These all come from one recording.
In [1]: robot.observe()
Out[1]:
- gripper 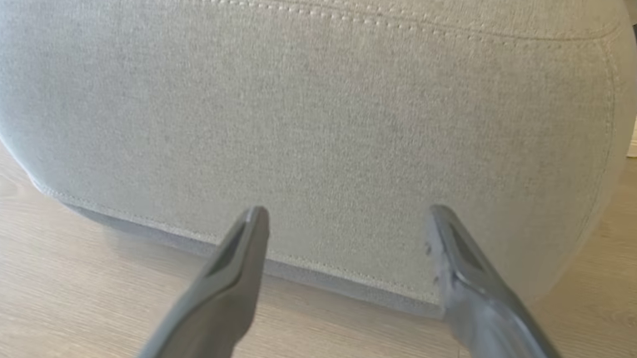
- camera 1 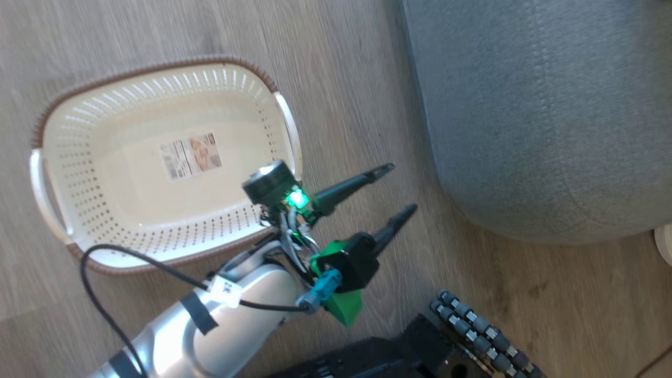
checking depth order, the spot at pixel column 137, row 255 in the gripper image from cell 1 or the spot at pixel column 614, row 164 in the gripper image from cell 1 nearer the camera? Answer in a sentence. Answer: Measured from the camera, the closer of the spot at pixel column 137, row 255 in the gripper image from cell 1 and the spot at pixel column 614, row 164 in the gripper image from cell 1 is the spot at pixel column 614, row 164 in the gripper image from cell 1.
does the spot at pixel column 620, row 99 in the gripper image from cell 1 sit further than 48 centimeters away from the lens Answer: No
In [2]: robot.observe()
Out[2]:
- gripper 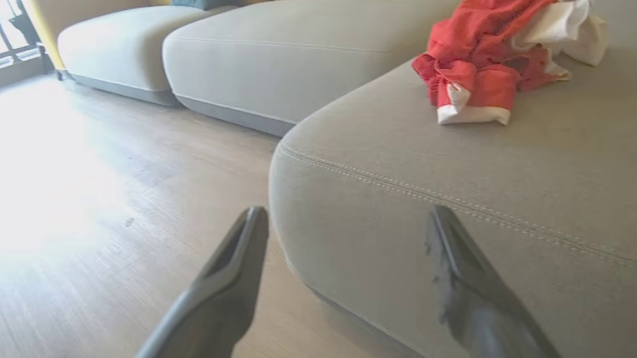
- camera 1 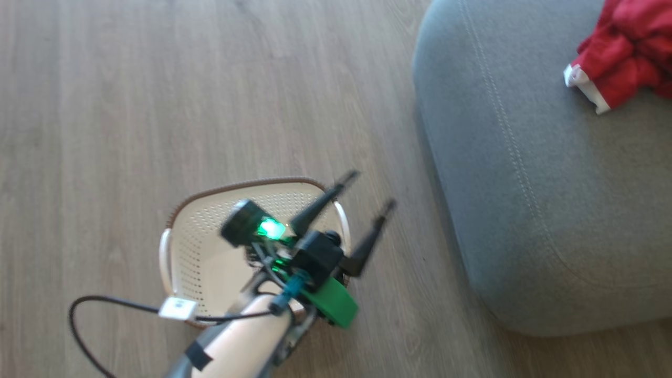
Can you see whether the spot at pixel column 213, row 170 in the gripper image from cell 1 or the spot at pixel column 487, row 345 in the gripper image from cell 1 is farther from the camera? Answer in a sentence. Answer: Comparing the spot at pixel column 487, row 345 in the gripper image from cell 1 and the spot at pixel column 213, row 170 in the gripper image from cell 1, the more distant object is the spot at pixel column 213, row 170 in the gripper image from cell 1.
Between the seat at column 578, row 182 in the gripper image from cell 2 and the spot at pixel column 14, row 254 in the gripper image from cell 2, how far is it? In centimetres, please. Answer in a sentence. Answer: The estimated distance from the seat at column 578, row 182 in the gripper image from cell 2 to the spot at pixel column 14, row 254 in the gripper image from cell 2 is 128.9 centimeters.
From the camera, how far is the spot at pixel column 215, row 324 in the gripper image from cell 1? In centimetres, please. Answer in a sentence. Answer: As far as I can tell, the spot at pixel column 215, row 324 in the gripper image from cell 1 is 7.5 centimeters from the camera.
